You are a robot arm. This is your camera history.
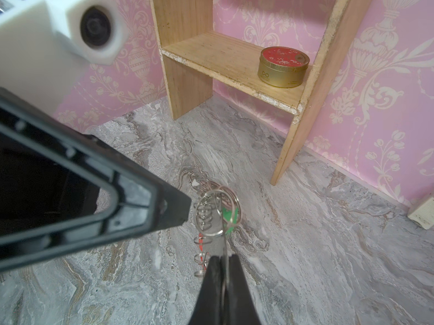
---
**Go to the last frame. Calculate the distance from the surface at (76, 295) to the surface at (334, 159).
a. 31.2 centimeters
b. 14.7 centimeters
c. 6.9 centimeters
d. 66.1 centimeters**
d

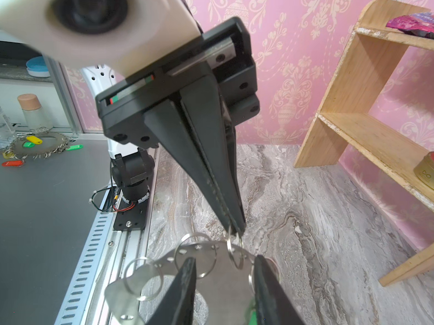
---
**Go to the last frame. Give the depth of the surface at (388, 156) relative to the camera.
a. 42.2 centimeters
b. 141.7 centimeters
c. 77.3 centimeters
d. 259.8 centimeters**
a

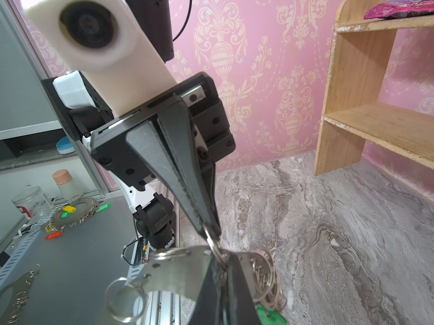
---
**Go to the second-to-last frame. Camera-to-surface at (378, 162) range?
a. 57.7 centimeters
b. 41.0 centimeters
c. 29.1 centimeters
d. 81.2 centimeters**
b

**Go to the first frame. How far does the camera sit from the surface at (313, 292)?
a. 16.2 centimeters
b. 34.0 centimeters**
b

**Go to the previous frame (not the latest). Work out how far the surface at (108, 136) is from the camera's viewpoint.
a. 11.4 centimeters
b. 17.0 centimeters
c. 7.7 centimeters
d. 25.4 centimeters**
a

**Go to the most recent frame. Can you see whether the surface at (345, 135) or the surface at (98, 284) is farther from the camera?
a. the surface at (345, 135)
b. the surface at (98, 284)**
a

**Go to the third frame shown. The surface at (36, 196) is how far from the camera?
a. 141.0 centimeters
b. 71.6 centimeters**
b

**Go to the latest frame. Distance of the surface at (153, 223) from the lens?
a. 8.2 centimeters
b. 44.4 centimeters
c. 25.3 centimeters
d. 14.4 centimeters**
b

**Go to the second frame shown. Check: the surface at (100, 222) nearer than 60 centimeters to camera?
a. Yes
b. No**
a

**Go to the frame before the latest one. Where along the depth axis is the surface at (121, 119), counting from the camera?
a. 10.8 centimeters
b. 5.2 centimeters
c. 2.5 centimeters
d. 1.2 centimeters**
a

